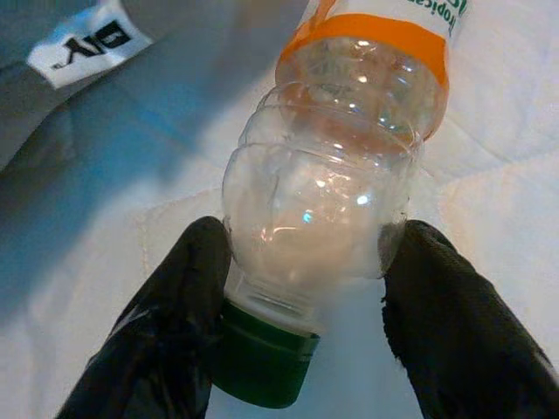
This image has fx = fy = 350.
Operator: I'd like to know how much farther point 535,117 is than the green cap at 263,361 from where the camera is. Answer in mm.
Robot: Around 52 mm.
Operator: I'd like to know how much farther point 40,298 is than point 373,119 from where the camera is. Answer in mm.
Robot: Around 31 mm.
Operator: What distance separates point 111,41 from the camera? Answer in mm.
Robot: Around 90 mm.
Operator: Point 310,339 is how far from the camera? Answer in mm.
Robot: Around 88 mm.
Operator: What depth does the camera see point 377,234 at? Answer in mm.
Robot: Around 83 mm.
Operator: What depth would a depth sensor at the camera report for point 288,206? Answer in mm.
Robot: Around 83 mm.
